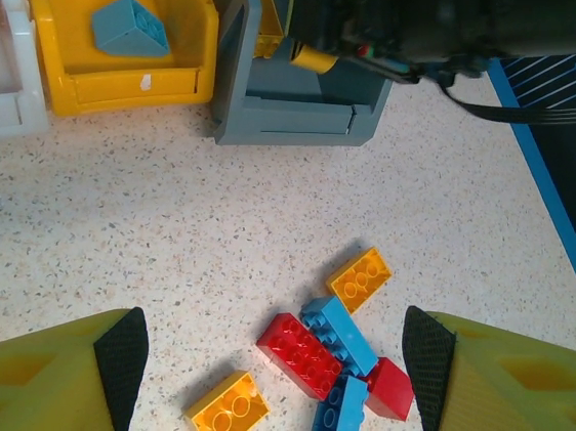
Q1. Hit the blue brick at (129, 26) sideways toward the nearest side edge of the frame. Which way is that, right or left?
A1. Left

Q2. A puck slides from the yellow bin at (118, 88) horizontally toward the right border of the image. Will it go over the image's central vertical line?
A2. Yes

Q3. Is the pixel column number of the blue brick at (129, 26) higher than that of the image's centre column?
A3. No

